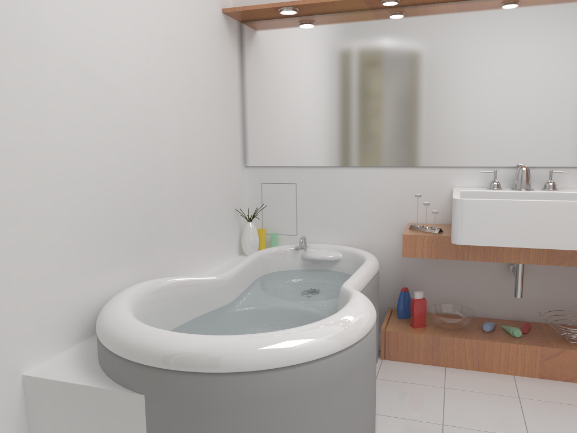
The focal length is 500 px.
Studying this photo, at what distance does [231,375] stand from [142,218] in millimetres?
1022

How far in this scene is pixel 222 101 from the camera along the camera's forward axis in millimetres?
2876

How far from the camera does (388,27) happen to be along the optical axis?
9.24 feet

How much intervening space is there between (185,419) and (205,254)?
1396mm

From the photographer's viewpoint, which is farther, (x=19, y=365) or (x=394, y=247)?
(x=394, y=247)

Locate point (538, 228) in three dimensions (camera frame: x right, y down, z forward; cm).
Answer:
(112, 5, 224)

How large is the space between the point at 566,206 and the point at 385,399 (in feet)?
3.90

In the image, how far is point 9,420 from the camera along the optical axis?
1546 millimetres

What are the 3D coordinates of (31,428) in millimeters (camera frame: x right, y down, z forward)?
(-826, 681, 1609)

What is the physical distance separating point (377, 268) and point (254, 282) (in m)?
0.67

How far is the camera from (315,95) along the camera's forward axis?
3.01 meters

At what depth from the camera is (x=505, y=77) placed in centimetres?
267

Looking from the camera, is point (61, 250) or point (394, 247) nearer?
point (61, 250)

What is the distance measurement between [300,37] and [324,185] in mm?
897

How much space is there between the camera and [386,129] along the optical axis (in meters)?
2.91

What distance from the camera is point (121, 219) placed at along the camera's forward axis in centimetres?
203

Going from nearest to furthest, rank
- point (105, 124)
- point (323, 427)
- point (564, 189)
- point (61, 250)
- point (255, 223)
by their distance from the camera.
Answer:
1. point (323, 427)
2. point (61, 250)
3. point (105, 124)
4. point (564, 189)
5. point (255, 223)

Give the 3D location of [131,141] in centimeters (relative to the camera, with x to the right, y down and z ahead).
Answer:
(-65, -31, 208)

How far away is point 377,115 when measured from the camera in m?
2.91

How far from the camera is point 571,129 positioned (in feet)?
8.57

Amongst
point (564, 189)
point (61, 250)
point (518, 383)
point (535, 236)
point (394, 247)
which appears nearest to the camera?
point (61, 250)

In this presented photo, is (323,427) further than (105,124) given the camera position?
No

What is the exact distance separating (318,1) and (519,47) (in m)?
1.09
